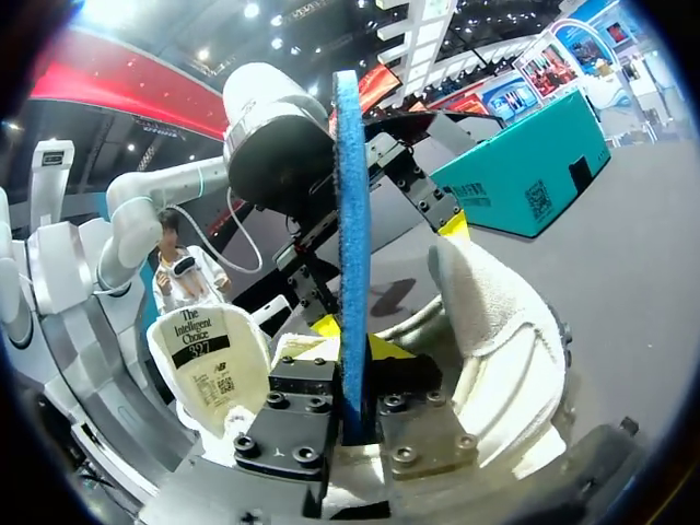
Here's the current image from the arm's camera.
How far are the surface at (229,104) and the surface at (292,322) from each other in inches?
24.0 inches
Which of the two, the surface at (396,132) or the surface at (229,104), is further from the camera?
The surface at (396,132)
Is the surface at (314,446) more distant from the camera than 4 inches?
No
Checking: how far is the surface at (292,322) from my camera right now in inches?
26.4 inches
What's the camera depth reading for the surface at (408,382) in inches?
2.7 inches
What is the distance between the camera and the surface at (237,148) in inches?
4.1 inches
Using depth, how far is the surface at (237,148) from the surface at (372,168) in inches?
3.3 inches
